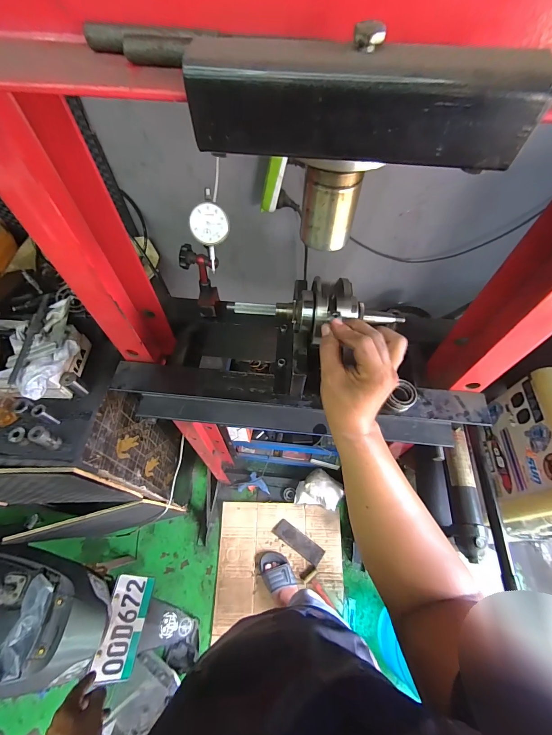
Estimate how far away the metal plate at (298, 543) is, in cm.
131.1
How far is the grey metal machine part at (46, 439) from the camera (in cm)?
57.6
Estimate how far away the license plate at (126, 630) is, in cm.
88.1
